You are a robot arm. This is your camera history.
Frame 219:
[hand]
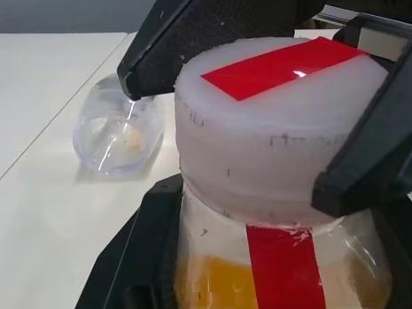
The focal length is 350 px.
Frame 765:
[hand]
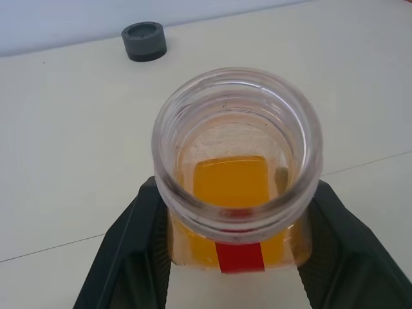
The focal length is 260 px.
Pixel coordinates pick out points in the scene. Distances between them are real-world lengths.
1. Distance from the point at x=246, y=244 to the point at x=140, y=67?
0.356 metres.
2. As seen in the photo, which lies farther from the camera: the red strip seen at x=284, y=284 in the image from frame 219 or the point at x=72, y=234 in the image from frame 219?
The point at x=72, y=234 in the image from frame 219.
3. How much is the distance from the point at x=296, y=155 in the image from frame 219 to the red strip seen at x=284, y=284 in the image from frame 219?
0.023 metres.
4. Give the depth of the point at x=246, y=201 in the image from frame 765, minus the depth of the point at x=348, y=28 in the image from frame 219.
-0.032 metres.
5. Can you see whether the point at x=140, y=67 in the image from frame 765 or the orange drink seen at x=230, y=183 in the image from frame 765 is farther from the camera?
The point at x=140, y=67 in the image from frame 765.
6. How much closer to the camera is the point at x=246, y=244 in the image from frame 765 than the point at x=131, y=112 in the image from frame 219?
0.237 metres.
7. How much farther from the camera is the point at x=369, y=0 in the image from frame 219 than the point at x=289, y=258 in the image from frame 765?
0.030 metres.
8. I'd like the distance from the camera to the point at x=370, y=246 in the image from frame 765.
0.062 metres.
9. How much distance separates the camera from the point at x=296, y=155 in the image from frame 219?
0.052 metres.
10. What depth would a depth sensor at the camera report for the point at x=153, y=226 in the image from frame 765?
0.063 metres.
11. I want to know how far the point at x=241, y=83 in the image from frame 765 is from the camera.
0.077 metres.
